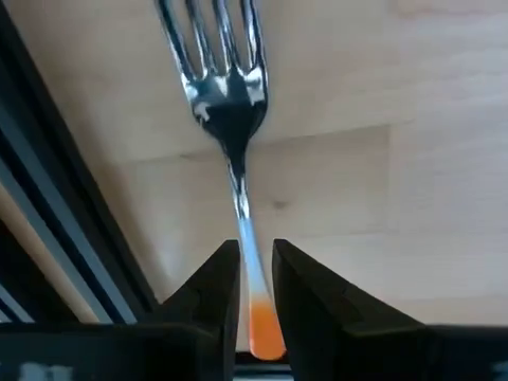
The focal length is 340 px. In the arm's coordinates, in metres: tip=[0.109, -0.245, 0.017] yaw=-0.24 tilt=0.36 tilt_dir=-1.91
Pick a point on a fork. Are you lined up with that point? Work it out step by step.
Fork: at (230, 95)
Where the gripper would land: (246, 192)
Offset right in the picture ≈ -0.008 m
Offset up in the picture ≈ 0.039 m
Picture right, in the arm's axes = (cos(yaw), sin(yaw)) = (cos(-0.24), sin(-0.24)) = (0.971, -0.238)
Picture up, in the arm's axes = (-sin(yaw), cos(yaw)) = (0.238, 0.971)
Move = offset right × picture right + offset up × picture up = -0.008 × (0.971, -0.238) + 0.039 × (0.238, 0.971) = (0.002, 0.040) m
Goal = tip + move = (0.109, -0.245) + (0.002, 0.040) = (0.111, -0.205) m
Distance to move = √(0.002² + 0.040²) = 0.040 m
Lined up (within 0.02 m)? 0.040 ≥ 0.02, so no
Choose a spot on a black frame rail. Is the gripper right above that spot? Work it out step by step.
Black frame rail: at (34, 212)
Where the gripper would land: (246, 192)
Offset right in the picture ≈ -0.083 m
Offset up in the picture ≈ -0.006 m
Picture right, in the arm's axes = (cos(yaw), sin(yaw)) = (cos(-0.24), sin(-0.24)) = (0.971, -0.238)
Picture up, in the arm's axes = (-sin(yaw), cos(yaw)) = (0.238, 0.971)
Move = offset right × picture right + offset up × picture up = -0.083 × (0.971, -0.238) + (-0.006) × (0.238, 0.971) = (-0.082, 0.014) m
Goal = tip + move = (0.109, -0.245) + (-0.082, 0.014) = (0.027, -0.231) m
Distance to move = √((-0.082)² + 0.014²) = 0.083 m
Lined up (within 0.02 m)? 0.083 ≥ 0.02, so no
